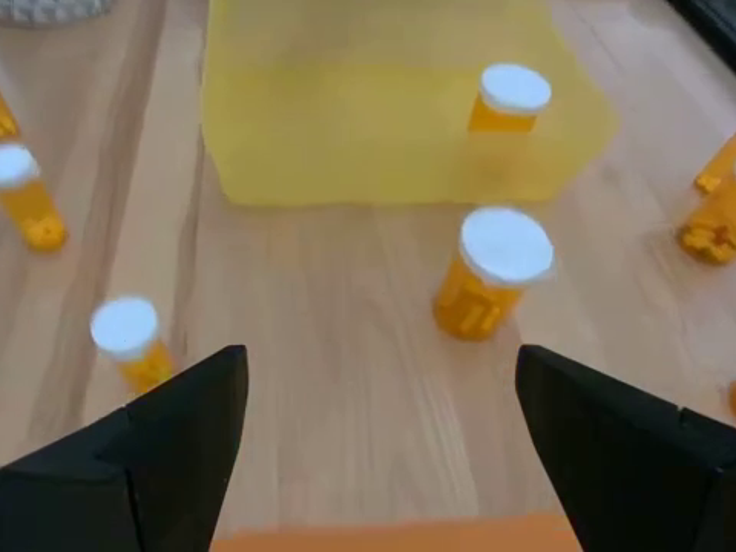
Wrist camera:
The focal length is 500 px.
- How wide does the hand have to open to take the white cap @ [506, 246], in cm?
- 4.5 cm
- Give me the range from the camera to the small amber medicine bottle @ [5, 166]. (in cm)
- 24.7 cm
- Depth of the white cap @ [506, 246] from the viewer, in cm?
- 23.6 cm
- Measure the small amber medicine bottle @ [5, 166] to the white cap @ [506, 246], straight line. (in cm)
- 25.1 cm
